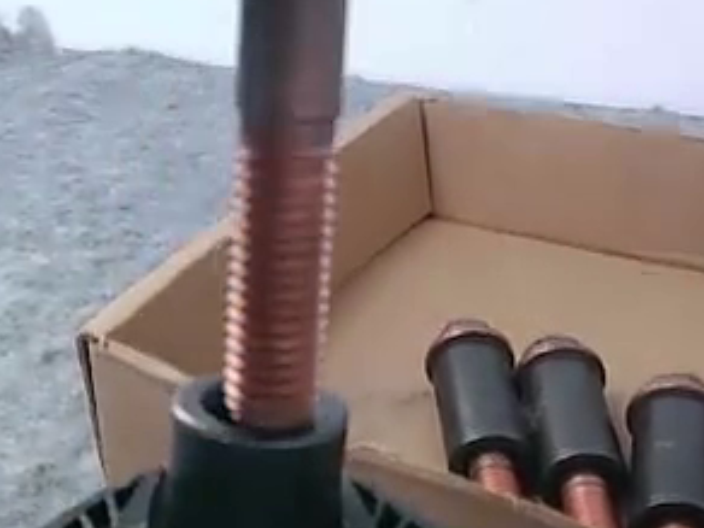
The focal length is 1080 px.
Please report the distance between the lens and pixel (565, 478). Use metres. approximately 0.224 m
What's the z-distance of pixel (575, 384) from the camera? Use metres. approximately 0.238 m
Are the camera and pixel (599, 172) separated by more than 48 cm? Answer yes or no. no
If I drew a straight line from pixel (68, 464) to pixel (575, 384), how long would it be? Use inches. approximately 4.5 in
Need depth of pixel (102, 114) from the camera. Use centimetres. approximately 43.2 cm
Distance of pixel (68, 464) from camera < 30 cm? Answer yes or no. yes
